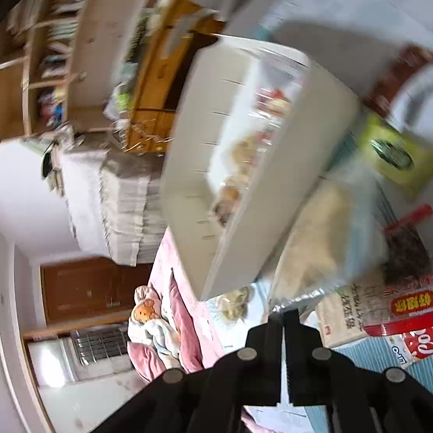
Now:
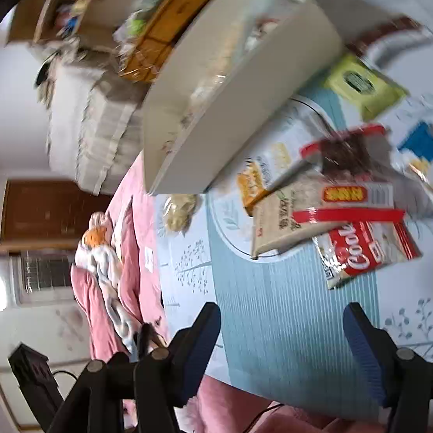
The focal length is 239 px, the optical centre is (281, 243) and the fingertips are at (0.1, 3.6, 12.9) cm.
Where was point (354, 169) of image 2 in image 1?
[417, 272]
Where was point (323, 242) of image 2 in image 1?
[394, 338]
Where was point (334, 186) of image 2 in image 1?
[401, 297]
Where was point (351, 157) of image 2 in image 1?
[411, 259]
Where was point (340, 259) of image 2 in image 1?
[411, 348]
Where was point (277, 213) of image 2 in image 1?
[341, 312]
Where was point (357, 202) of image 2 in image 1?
[426, 308]
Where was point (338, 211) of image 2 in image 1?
[409, 321]
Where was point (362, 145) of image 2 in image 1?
[418, 243]
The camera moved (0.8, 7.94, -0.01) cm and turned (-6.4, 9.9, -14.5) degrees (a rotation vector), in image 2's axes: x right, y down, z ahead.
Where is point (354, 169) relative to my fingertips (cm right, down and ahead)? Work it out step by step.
Match in image 1: (417, 272)
Lens distortion: too large to triangulate
Estimated depth ≈ 17.2 cm
Right of the camera ≈ 5.6 cm
Down from the camera ≈ -5.7 cm
Offset = (right, down, depth) − fingertips = (5.6, -5.7, 17.2) − (0.1, 3.6, 12.9) = (5.5, -9.3, 4.3) cm
Is that point where the fingertips would close? no
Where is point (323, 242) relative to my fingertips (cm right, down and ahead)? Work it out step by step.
Match in image 1: (394, 338)
Lens distortion: too large to triangulate
Estimated depth ≈ 21.1 cm
Right of the camera = (x − centre x) × depth ÷ focal length = (323 − 281) × 21.1 ÷ 239 = 3.7 cm
Down from the camera = (y − centre y) × depth ÷ focal length = (242 − 243) × 21.1 ÷ 239 = -0.1 cm
Offset = (right, down, depth) − fingertips = (3.7, -0.1, 21.1) − (0.1, 3.6, 12.9) = (3.6, -3.7, 8.2) cm
Is that point where the fingertips would close? no
